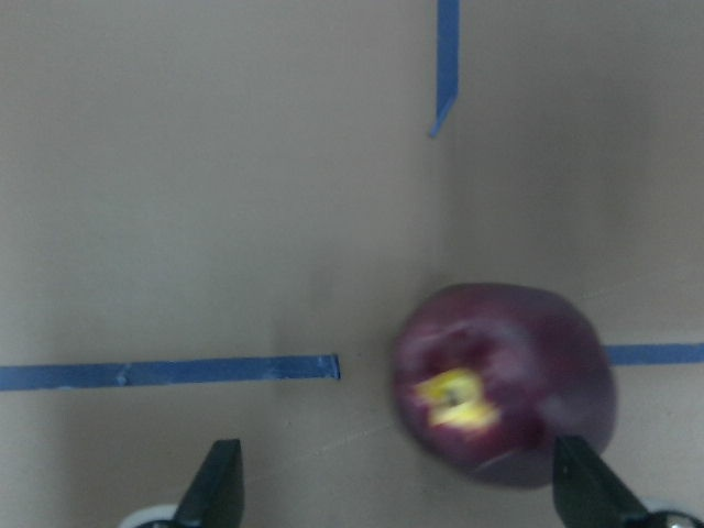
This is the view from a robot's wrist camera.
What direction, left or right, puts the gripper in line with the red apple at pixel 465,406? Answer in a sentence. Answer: The lateral correction needed for the red apple at pixel 465,406 is to the right.
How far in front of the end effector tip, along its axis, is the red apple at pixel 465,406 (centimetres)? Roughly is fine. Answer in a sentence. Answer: The fingertips would draw level with the red apple at pixel 465,406 after a forward move of 3 cm.
